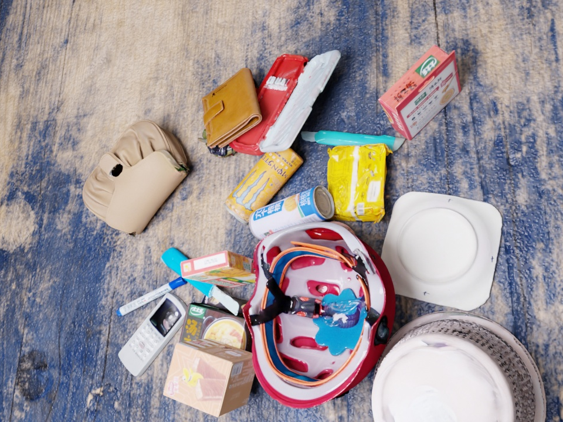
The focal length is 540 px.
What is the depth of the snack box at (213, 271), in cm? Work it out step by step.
Endpoints: (180, 268), (252, 268)
Physical size ≈ 11.0 cm
Apparent size = 252 - 180 = 72 px
Depth = focal length * physical size / apparent size = 540 * 11.0 / 72 = 82.5 cm
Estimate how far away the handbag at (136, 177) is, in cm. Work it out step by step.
Endpoints: (170, 132), (101, 219)
Physical size ≈ 20.1 cm
Apparent size = sqrt((170 - 101)^2 + (219 - 132)^2) = 111 px
Depth = focal length * physical size / apparent size = 540 * 20.1 / 111 = 97.8 cm
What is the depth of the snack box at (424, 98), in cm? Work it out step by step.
Endpoints: (389, 121), (455, 56)
Physical size ≈ 13.8 cm
Apparent size = sqrt((455 - 389)^2 + (121 - 56)^2) = 93 px
Depth = focal length * physical size / apparent size = 540 * 13.8 / 93 = 80.1 cm
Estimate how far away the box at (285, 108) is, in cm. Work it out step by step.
Endpoints: (230, 145), (339, 51)
Physical size ≈ 23.9 cm
Apparent size = sqrt((339 - 230)^2 + (145 - 51)^2) = 144 px
Depth = focal length * physical size / apparent size = 540 * 23.9 / 144 = 89.6 cm
